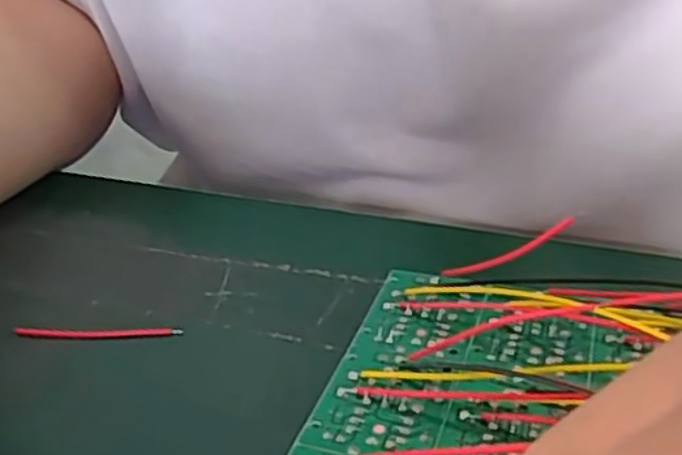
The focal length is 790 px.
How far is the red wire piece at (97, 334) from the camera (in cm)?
21.8
